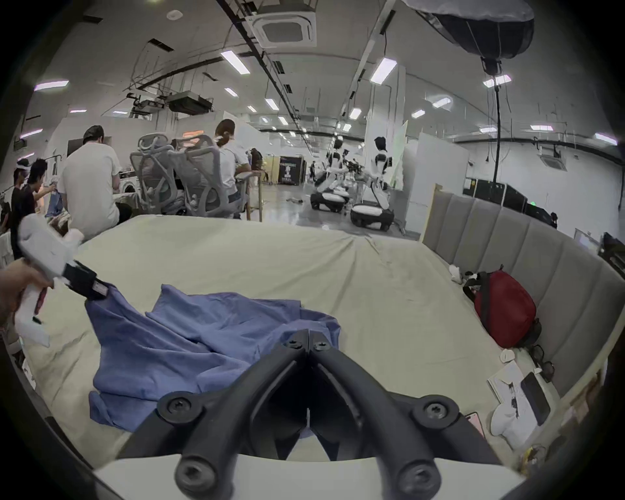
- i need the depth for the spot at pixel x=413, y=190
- ~2.62 metres
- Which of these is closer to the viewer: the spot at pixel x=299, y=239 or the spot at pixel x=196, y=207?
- the spot at pixel x=299, y=239
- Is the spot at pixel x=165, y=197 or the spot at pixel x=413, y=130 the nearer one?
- the spot at pixel x=165, y=197
